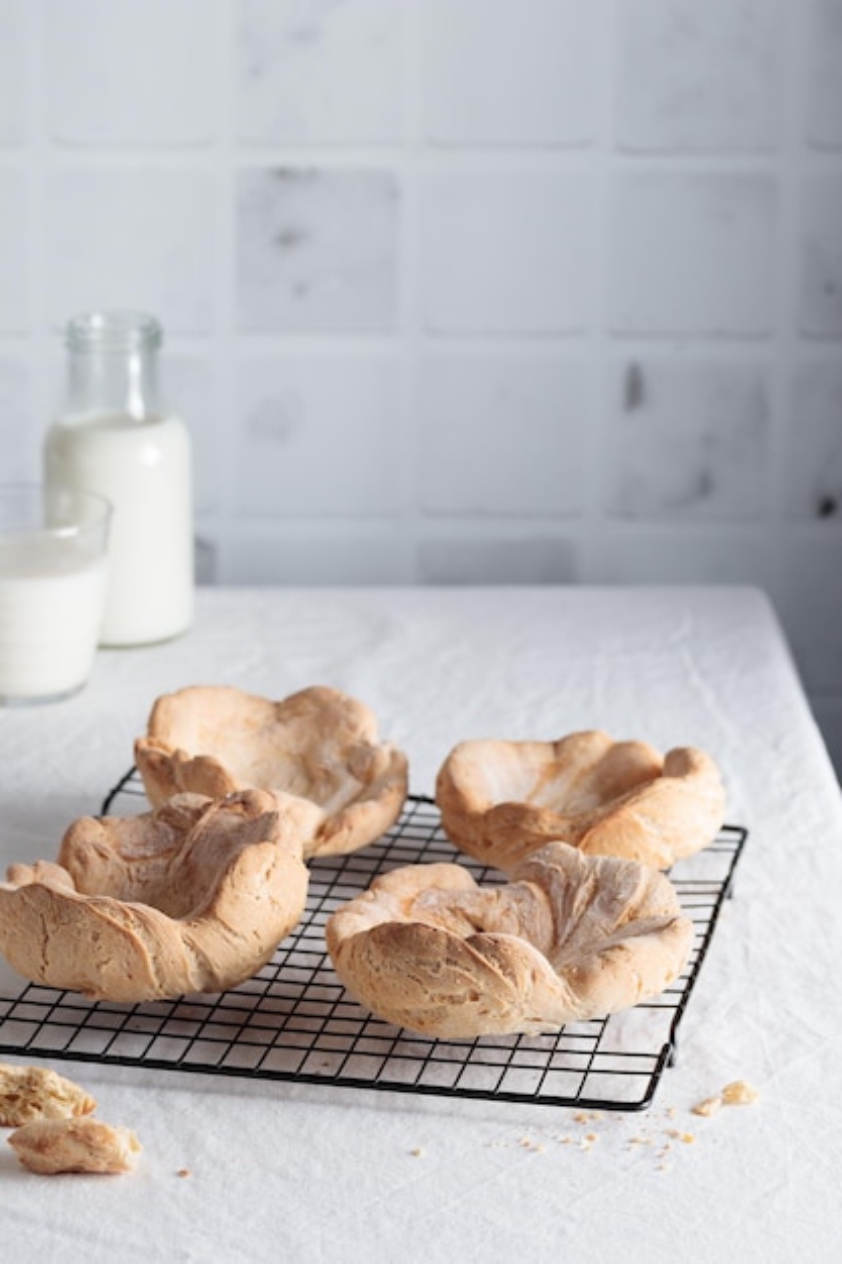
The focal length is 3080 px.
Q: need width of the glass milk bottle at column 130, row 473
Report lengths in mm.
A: Approximately 72 millimeters
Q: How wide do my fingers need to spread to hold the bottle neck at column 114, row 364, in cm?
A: Approximately 4.7 centimeters
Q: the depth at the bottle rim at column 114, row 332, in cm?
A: Approximately 160.8 centimeters
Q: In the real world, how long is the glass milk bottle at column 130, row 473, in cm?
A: Approximately 17.4 centimeters
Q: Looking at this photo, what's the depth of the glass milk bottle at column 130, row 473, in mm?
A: Approximately 1621 millimeters
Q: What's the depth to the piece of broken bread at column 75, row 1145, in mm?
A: Approximately 1146 millimeters
